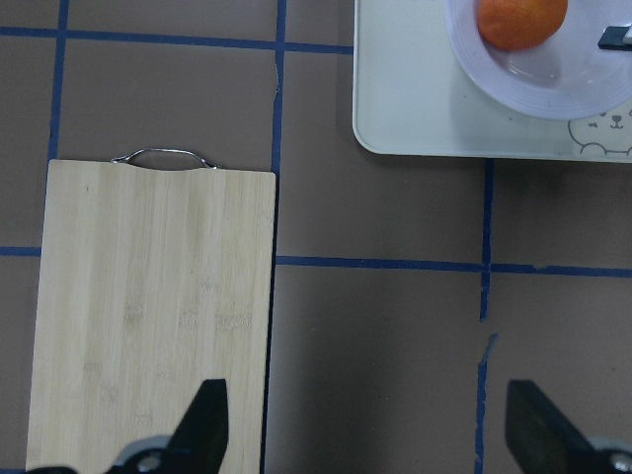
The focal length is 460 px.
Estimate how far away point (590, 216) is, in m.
0.521
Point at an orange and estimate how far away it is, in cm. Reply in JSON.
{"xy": [514, 25], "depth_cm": 46.7}
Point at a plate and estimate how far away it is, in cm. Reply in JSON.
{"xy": [560, 79], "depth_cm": 52.4}
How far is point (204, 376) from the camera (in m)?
0.486
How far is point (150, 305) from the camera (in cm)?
48.7
